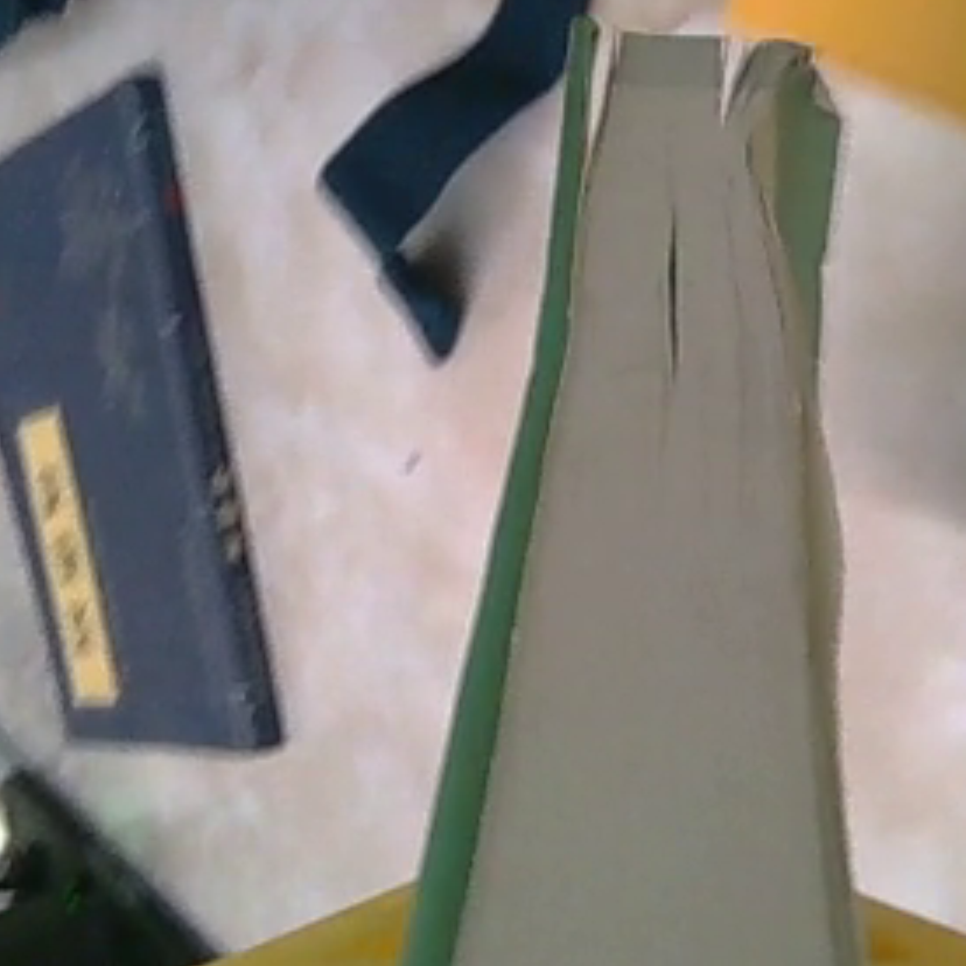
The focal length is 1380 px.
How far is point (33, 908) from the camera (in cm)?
45.4
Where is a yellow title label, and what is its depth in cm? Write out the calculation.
Position in the image: (64, 537)
Edge pixels: (36, 414), (98, 708)
Size in the image = sqrt((98 - 36)**2 + (708 - 414)**2) = 300 px
True size ~ 9.5 cm
Distance from the camera = focal length * true size / size in the image = 1380 * 9.5 / 300 = 43.7 cm
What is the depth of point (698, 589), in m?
0.06
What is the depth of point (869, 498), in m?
0.20
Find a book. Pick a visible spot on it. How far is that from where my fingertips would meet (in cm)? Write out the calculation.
Where the fingertips would meet: pixel (629, 941), depth ~ 9.3 cm
Book: pixel (64, 246), depth ~ 39.9 cm
Forward = object depth - fingertip depth = 39.9 - 9.3 = 30.6 cm
Right of the fingertips ~ -16.2 cm
Down from the fingertips ~ -8.6 cm
Total distance = sqrt(forward**2 + right**2 + down**2) = sqrt(30.6**2 + (-16.2)**2 + (-8.6)**2) = 35.7 cm
